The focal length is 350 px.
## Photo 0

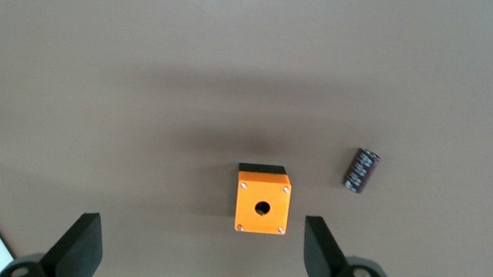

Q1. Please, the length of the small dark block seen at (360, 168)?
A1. Roughly 6.3 cm.

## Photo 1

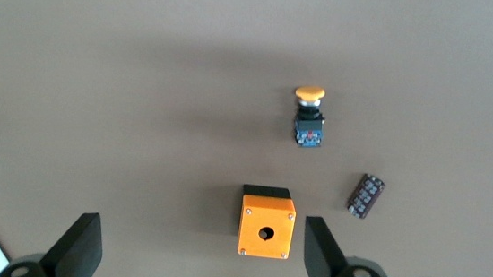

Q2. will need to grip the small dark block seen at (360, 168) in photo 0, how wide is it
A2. About 3.1 cm, judging by the image.

